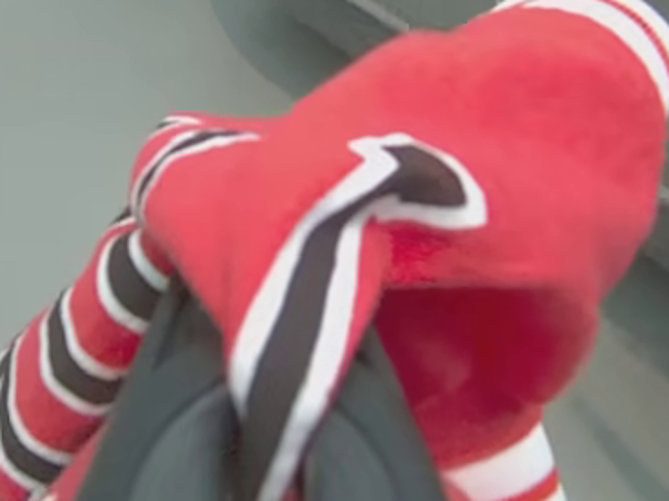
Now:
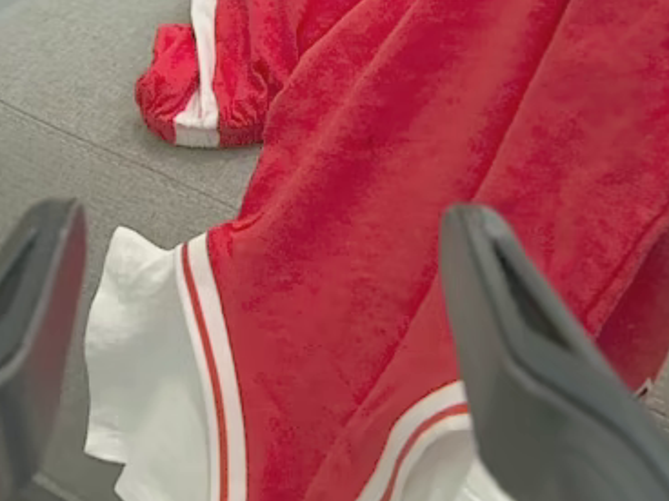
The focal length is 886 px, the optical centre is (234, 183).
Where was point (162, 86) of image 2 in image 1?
out of view
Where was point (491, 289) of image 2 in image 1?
moved
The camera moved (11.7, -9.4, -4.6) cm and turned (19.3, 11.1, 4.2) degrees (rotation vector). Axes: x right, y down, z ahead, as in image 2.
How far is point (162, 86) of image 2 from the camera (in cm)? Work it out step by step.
In image 1: out of view, so can't triangulate
Depth by eye ~ 41.8 cm
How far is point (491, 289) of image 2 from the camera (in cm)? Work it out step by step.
In image 1: it moved, so can't triangulate
Depth by eye ~ 8.8 cm
